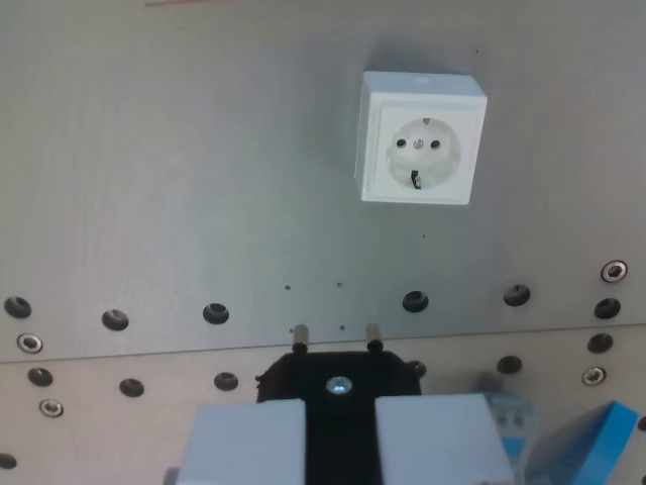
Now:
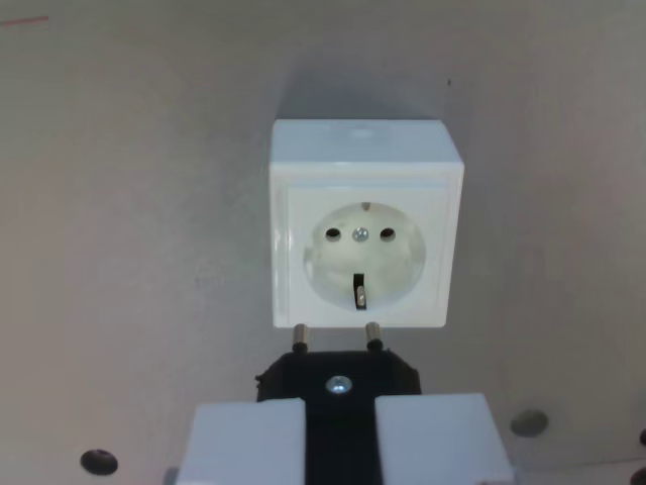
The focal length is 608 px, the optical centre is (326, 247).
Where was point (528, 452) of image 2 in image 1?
[515, 319]
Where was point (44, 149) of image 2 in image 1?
[211, 86]
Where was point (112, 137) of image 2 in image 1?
[255, 80]
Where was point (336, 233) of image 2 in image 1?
[403, 143]
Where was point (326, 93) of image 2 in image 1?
[396, 56]
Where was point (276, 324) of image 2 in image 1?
[362, 199]
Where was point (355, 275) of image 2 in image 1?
[413, 171]
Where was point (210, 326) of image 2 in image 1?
[303, 216]
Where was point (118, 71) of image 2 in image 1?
[265, 36]
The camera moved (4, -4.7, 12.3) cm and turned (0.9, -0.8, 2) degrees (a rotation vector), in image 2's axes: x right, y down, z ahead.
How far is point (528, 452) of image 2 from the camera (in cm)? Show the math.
Same point in image 1: (515, 319)
Lens distortion: small
Corrected for the turn = (515, 319) rotated by (-0.9, 0.8, -2) degrees = (527, 322)
Parallax in y = 322 - 452 = -130 px
Pixels from centre = 322 - 247 = 75 px
Depth = (focal length · move down - pixels from centre · move ahead) / parallax = (608 · (-4.7) - 75 · 12.3) / (-130) = (-2857.6 - 922.5) / (-130) = -3780.1 / (-130) = 29.1 cm
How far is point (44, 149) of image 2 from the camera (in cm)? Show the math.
Same point in image 1: (211, 86)
Lens distortion: small
Corrected for the turn = (211, 86) rotated by (-0.9, 0.8, -2) degrees = (215, 101)
Parallax in x = 215 - 44 = 171 px
Pixels from centre = 215 - 326 = -111 px
Depth = (focal length · move right - pixels from centre · move ahead) / parallax = (608 · 4 - (-111) · 12.3) / 171 = (2432 - (-1365.3)) / 171 = 3797.3 / 171 = 22.2 cm
